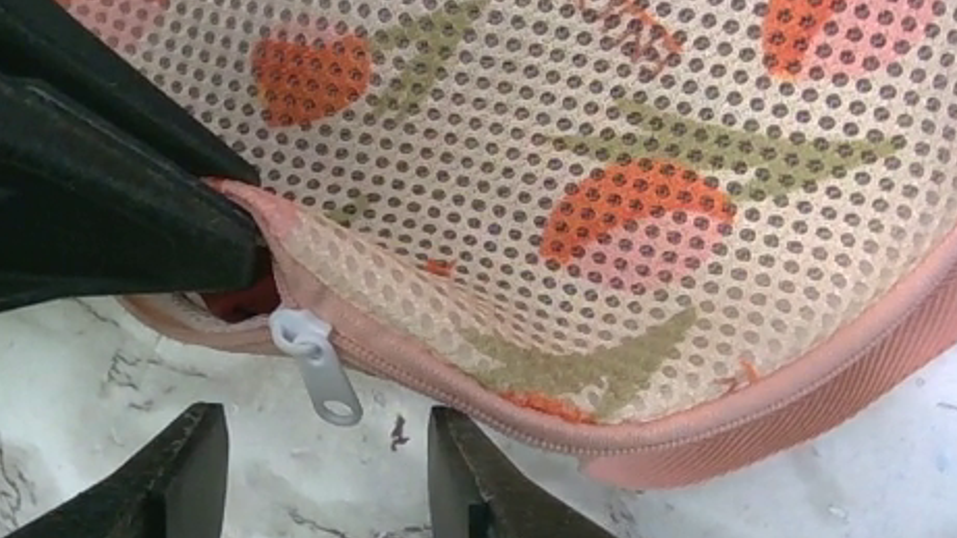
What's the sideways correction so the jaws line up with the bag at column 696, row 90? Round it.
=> Around 6 centimeters to the right.
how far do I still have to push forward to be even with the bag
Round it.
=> Roughly 3 centimeters ahead of the tips.
